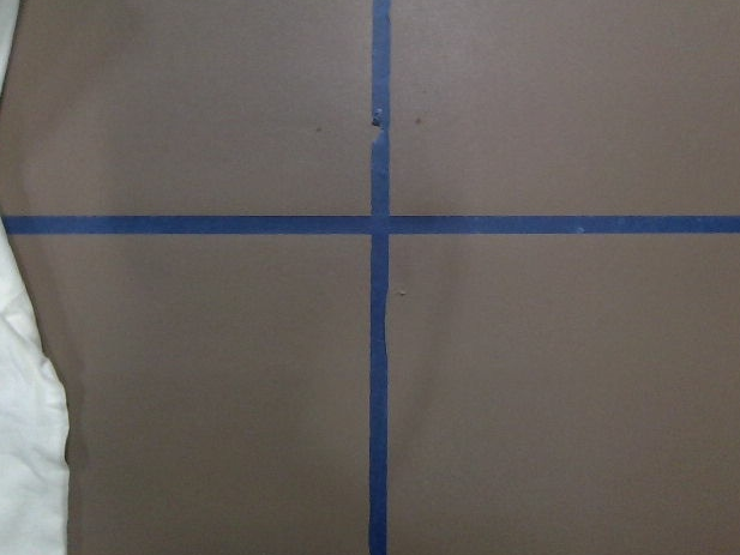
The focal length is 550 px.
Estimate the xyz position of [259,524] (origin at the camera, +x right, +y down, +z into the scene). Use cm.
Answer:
(-5.9, 13.2, 29.9)

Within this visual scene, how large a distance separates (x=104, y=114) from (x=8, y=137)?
51 millimetres

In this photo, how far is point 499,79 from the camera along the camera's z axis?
0.999 feet

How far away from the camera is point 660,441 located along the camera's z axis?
30.9 centimetres

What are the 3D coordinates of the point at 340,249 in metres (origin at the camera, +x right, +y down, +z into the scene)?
(-0.016, -0.015, 0.301)

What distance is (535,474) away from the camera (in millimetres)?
305

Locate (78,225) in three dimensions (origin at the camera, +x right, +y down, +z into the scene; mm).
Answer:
(-154, -27, 295)

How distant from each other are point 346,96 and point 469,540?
9.90 inches

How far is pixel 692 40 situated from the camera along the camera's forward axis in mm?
310

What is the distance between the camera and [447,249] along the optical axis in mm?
303

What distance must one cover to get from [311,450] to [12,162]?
220mm

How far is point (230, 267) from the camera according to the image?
11.74 inches

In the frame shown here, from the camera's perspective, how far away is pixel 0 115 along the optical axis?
0.293 metres

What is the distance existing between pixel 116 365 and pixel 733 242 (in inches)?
13.66

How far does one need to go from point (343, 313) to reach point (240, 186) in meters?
0.088

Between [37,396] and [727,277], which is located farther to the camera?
[727,277]

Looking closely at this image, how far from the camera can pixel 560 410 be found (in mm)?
306

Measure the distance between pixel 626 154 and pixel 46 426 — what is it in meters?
0.345

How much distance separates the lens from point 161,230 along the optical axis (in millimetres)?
297
